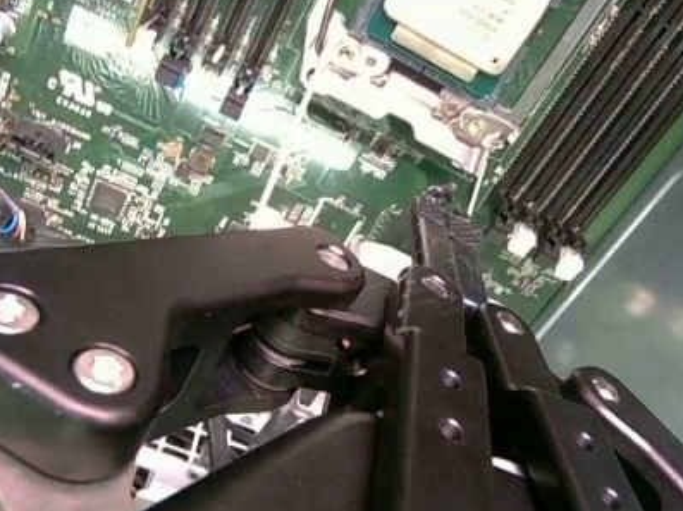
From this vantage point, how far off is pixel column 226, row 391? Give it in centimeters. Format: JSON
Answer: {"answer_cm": 10.9}
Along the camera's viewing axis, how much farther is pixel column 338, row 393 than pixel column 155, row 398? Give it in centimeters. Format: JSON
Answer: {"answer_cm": 4.5}
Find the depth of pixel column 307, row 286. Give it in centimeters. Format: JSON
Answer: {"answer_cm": 10.9}
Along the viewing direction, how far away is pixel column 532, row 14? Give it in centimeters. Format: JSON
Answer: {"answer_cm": 19.8}
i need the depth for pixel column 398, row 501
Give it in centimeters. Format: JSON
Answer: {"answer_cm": 7.0}
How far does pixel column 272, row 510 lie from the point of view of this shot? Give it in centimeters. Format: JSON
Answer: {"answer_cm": 7.0}
